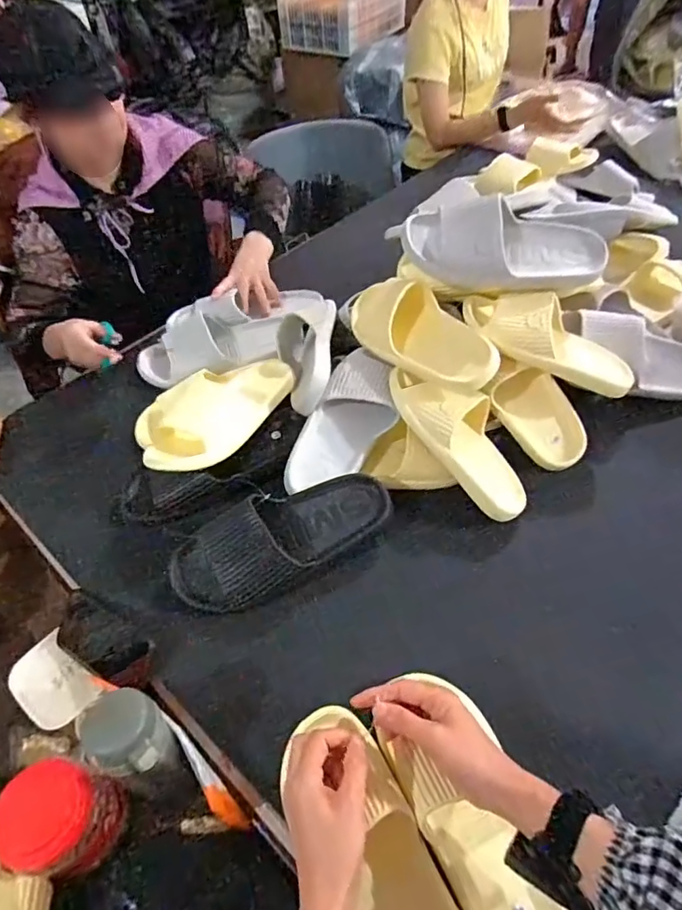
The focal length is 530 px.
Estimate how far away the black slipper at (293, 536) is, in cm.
66.8
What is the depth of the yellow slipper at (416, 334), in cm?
74.6
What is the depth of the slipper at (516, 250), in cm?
69.5
